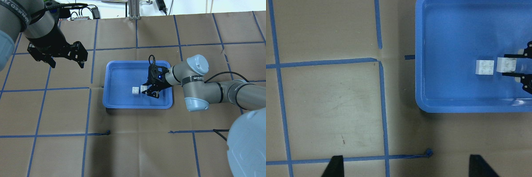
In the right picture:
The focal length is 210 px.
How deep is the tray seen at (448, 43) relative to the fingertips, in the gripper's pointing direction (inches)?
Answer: 12.6 in.
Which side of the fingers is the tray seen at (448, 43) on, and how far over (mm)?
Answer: 114 mm to the right.
